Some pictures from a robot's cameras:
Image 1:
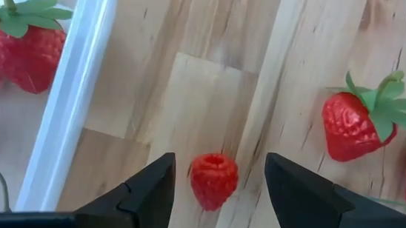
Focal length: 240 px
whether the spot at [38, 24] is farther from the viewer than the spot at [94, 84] no
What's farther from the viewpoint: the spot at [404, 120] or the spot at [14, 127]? the spot at [14, 127]
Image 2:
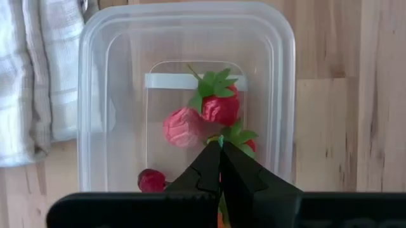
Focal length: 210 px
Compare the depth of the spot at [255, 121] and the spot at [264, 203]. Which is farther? the spot at [255, 121]
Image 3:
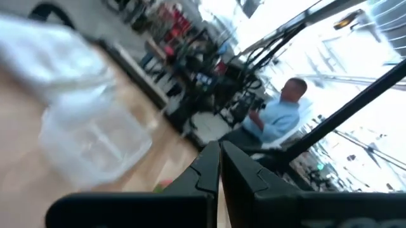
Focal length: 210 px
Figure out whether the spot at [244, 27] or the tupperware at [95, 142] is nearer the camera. the tupperware at [95, 142]
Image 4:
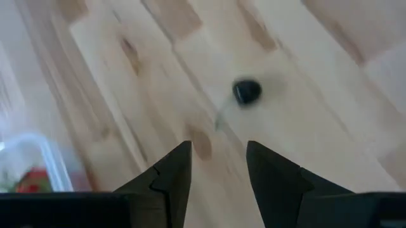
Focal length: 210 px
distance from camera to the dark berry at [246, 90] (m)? about 0.189m
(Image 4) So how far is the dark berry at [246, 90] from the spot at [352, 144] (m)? about 0.101m
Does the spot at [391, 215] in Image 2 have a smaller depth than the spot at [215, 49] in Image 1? yes
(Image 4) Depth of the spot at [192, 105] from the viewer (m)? about 0.205m
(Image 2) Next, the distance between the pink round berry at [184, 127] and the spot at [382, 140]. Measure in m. about 0.147m
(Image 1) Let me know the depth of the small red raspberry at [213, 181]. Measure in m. about 0.109m
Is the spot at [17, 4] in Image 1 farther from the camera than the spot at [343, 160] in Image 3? no
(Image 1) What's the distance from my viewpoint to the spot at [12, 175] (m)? about 0.118m
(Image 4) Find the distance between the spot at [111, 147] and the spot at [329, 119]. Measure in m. about 0.213m
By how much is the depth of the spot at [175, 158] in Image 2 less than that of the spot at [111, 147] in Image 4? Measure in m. 0.042m
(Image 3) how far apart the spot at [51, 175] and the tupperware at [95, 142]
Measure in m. about 0.105m
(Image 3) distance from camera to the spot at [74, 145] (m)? about 0.316m
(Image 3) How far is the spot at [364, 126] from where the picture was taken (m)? about 3.484m
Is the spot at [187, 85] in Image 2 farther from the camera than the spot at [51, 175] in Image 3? no
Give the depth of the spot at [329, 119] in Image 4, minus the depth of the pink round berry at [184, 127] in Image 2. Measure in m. 0.033m
